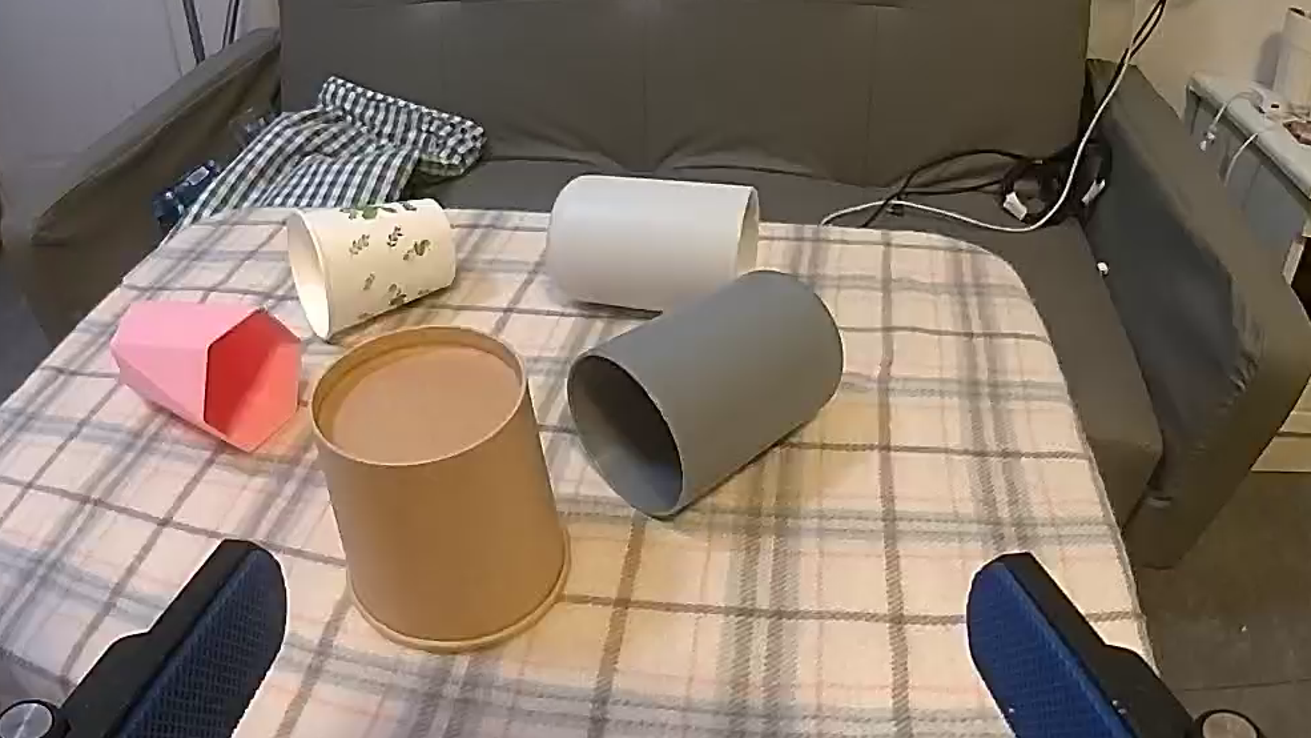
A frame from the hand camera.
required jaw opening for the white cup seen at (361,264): 57 mm
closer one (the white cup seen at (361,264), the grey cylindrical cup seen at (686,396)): the grey cylindrical cup
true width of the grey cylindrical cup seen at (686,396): 67 mm
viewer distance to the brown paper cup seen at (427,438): 251 mm
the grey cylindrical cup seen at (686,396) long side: 118 mm
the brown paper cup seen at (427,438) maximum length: 116 mm
